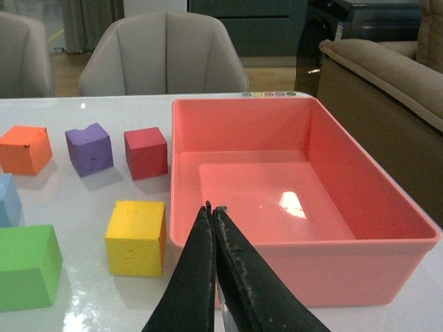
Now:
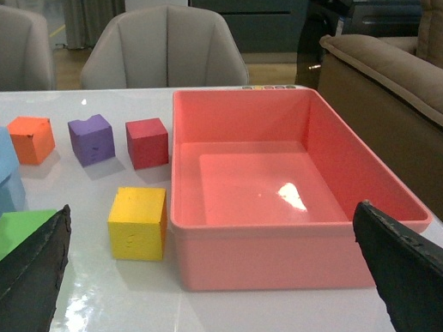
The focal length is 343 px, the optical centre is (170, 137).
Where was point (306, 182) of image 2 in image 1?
[309, 193]
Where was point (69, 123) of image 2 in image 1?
[67, 133]
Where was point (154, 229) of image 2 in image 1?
[152, 245]
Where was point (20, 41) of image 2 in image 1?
[17, 47]
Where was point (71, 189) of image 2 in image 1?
[68, 200]
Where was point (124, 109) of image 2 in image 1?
[123, 116]
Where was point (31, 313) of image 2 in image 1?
on the gripper
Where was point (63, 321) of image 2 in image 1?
out of view
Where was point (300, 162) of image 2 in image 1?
[301, 172]
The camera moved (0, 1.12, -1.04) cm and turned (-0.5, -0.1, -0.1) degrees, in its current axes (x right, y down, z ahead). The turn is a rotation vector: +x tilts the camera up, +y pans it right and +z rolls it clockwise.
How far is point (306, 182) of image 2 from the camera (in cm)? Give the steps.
Same point in image 1: (309, 193)
Lens distortion: small
With the camera's turn undone = (309, 193) rotated by (0.5, 0.1, 0.1) degrees = (309, 190)
Disparity in y = 190 - 182 = 8 px, too small to triangulate
Estimated depth: about 53.8 cm
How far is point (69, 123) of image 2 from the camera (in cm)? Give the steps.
Same point in image 1: (67, 133)
Lens distortion: small
With the camera's turn undone = (67, 133) rotated by (0.5, 0.1, 0.1) degrees = (68, 130)
Disparity in y = 130 - 123 = 7 px, too small to triangulate
Estimated depth: about 58.9 cm
